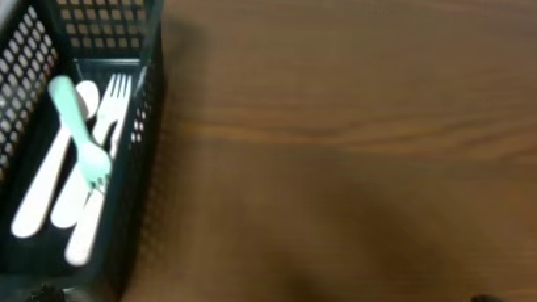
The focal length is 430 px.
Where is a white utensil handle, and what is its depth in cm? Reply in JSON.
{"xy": [32, 213], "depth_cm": 32.7}
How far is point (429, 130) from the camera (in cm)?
39.7
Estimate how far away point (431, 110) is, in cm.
41.3
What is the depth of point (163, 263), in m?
0.311
